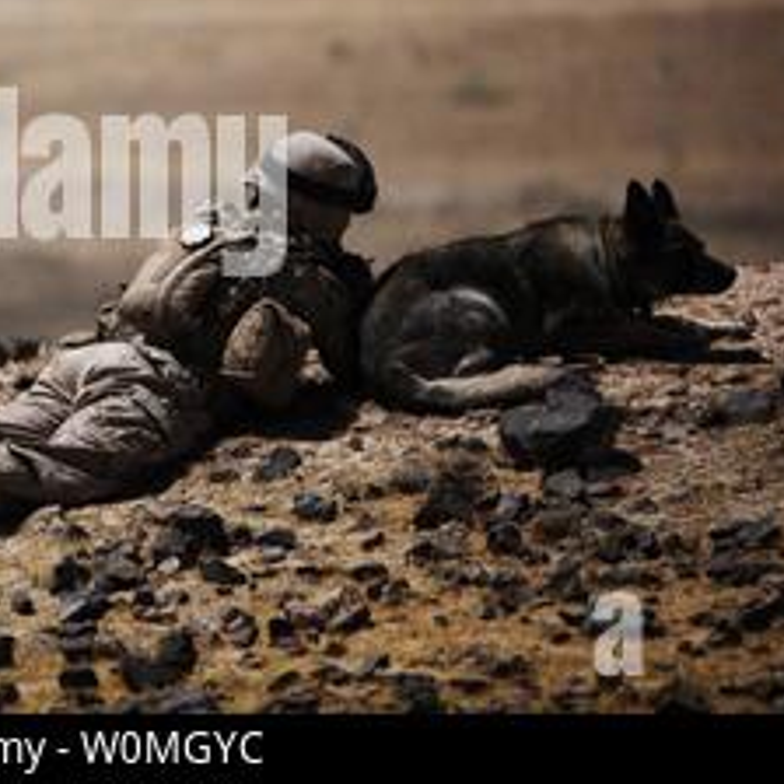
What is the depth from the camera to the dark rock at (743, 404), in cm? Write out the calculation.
Edge pixels: (700, 412), (778, 401)
Physical size across the view ~ 36.7 cm
Size in pixels = sqrt((778 - 700)**2 + (412 - 401)**2) = 79 px
Focal length ~ 2900 px
Distance = focal length * physical size / size in pixels = 2900 * 36.7 / 79 = 1347.2 cm
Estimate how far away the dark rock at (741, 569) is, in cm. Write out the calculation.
Edge pixels: (706, 569), (773, 571)
Physical size across the view ~ 28.0 cm
Size in pixels = sqrt((773 - 706)**2 + (571 - 569)**2) = 67 px
Distance = focal length * physical size / size in pixels = 2900 * 28.0 / 67 = 1211.9 cm
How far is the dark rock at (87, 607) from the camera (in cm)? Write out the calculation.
Edge pixels: (58, 615), (109, 602)
Physical size across the view ~ 22.7 cm
Size in pixels = sqrt((109 - 58)**2 + (615 - 602)**2) = 53 px
Distance = focal length * physical size / size in pixels = 2900 * 22.7 / 53 = 1242.1 cm
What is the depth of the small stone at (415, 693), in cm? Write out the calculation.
Edge pixels: (394, 693), (440, 693)
Physical size across the view ~ 18.4 cm
Size in pixels = 440 - 394 = 46 px
Distance = focal length * physical size / size in pixels = 2900 * 18.4 / 46 = 1160.0 cm
